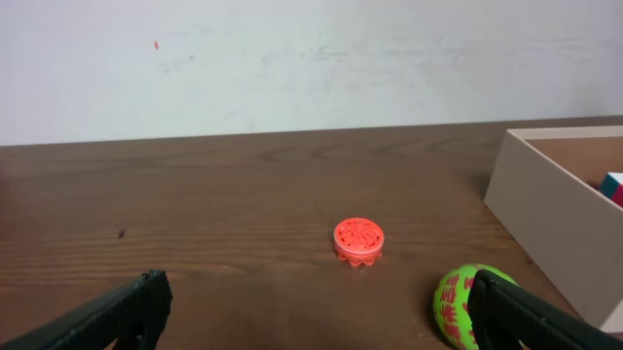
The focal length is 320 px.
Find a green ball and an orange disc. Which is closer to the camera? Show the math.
Green ball: pixel (453, 320), depth ~ 22.7 cm
Orange disc: pixel (357, 233), depth ~ 33.3 cm
Comparison: 22.7 < 33.3
Closer: green ball
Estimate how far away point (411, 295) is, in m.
0.294
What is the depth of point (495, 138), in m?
0.580
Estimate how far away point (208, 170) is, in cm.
49.9
